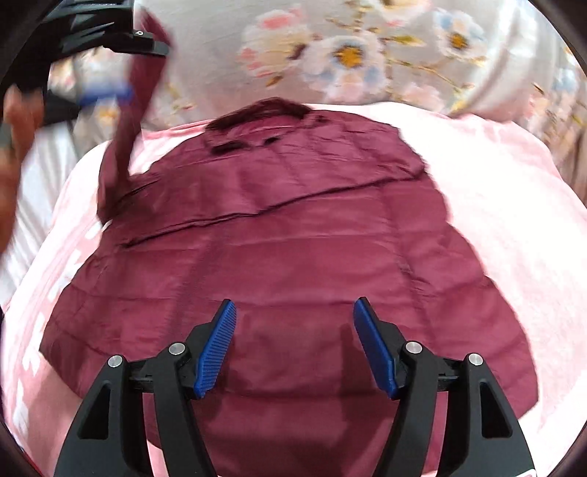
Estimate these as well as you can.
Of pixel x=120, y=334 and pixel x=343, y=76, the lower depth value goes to pixel x=120, y=334.
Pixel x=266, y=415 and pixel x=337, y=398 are 4 cm apart.
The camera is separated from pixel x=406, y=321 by 13 cm.
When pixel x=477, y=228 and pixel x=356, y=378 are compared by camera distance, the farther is pixel x=477, y=228.
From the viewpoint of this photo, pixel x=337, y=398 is 10 cm away.
